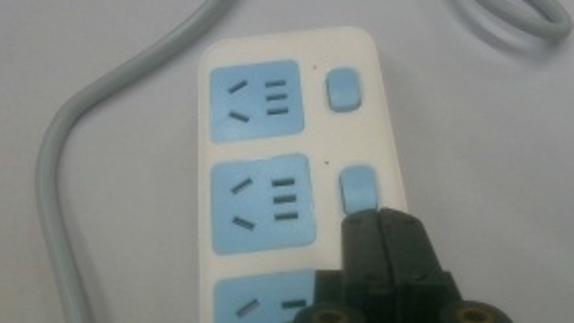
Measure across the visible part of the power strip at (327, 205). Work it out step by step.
True size: about 7.0 cm
Opposite edges: (199, 205), (405, 205)
Apparent size = 405 - 199 = 206 px
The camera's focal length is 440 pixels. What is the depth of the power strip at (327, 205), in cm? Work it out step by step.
Depth = focal length * true size / apparent size = 440 * 7.0 / 206 = 15.0 cm
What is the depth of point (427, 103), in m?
0.197
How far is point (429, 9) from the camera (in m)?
0.216
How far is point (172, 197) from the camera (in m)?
0.183
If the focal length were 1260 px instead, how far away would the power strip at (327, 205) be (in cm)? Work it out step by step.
Depth = focal length * true size / apparent size = 1260 * 7.0 / 206 = 42.8 cm
